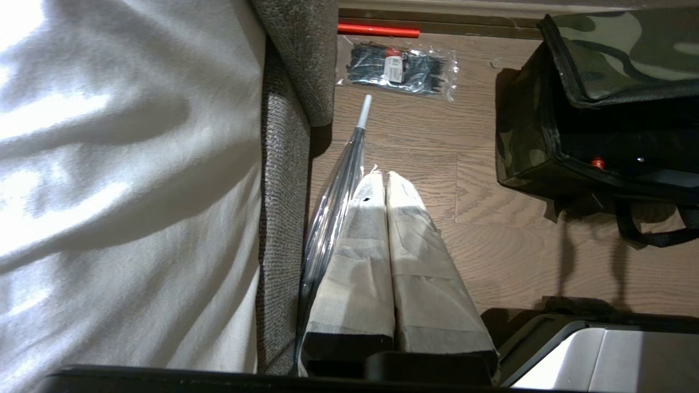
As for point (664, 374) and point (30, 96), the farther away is point (664, 374).
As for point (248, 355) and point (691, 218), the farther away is point (691, 218).
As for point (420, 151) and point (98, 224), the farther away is point (420, 151).
